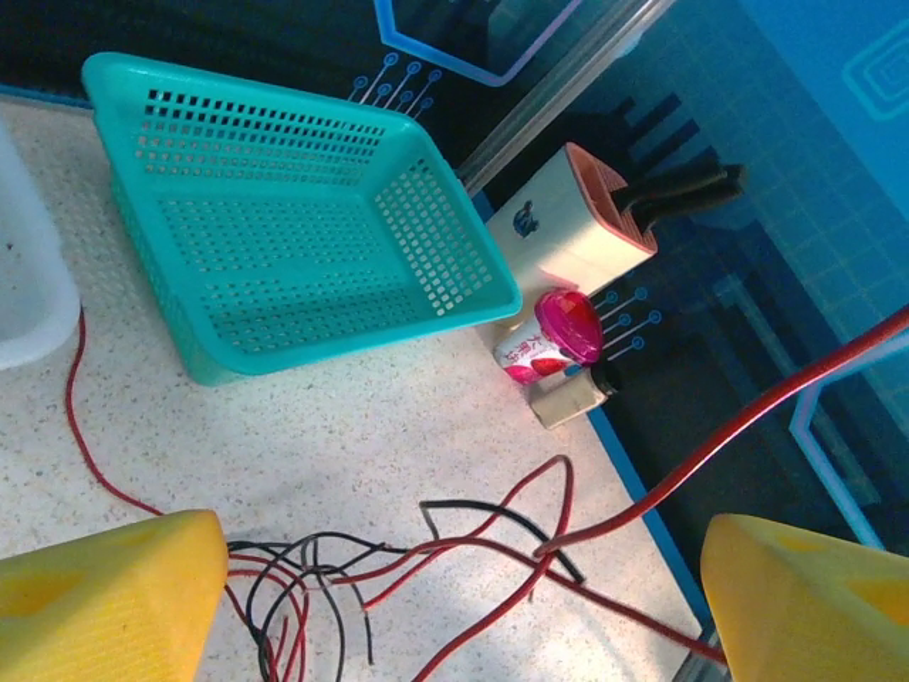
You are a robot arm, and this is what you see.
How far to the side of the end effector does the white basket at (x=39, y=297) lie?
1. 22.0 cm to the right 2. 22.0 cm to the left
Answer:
2
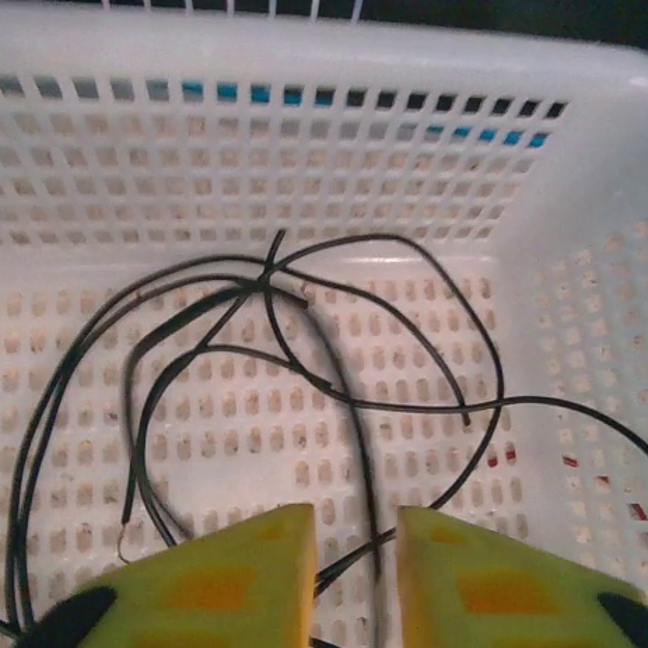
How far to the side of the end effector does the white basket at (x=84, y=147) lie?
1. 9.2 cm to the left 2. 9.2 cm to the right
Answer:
1
